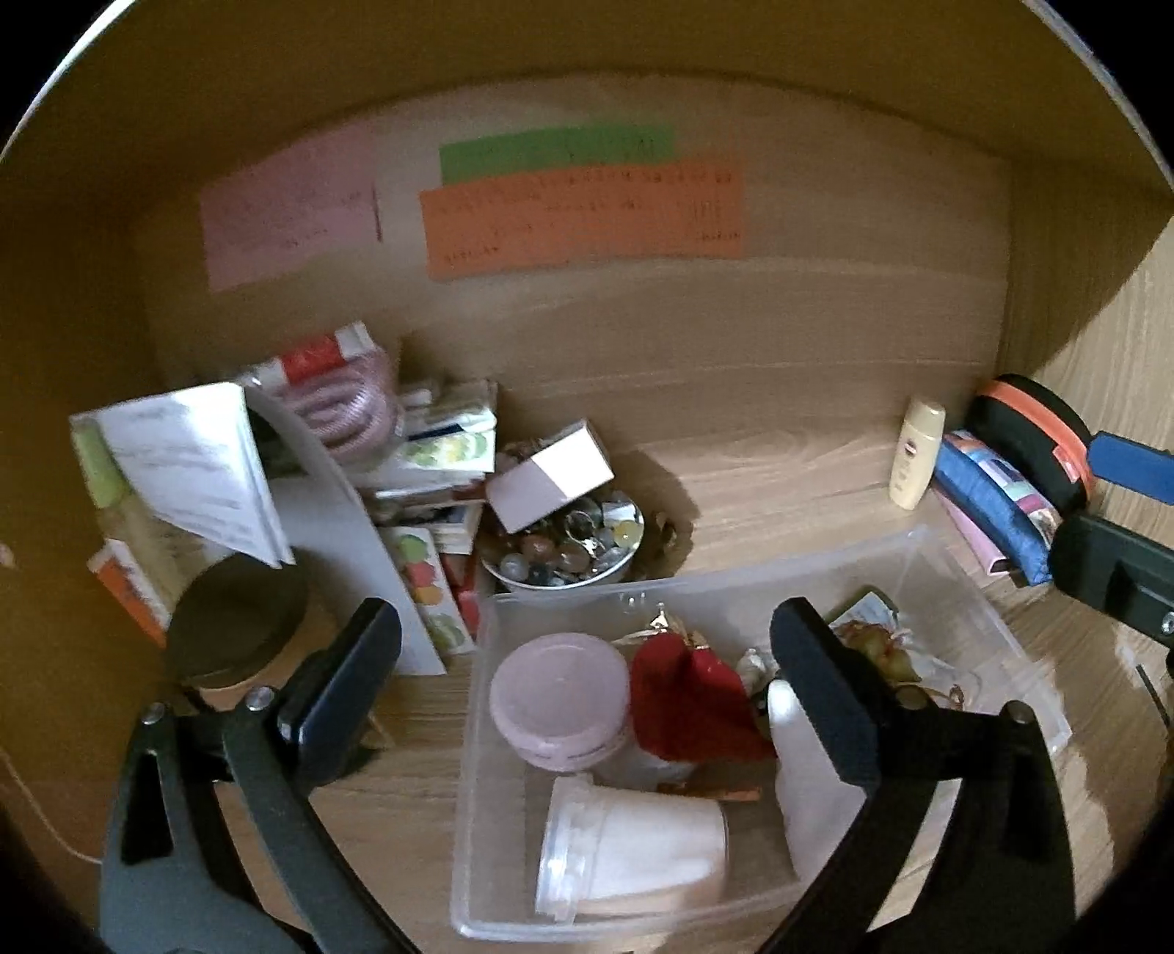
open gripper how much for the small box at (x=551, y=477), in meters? 0.034 meters
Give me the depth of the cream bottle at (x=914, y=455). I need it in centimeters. 31.5 centimeters
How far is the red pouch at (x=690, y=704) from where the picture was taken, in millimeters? 175 millimeters
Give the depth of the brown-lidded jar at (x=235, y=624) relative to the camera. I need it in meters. 0.148 meters
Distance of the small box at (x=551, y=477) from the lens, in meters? 0.254 meters
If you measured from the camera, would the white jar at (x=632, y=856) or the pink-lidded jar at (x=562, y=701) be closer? the white jar
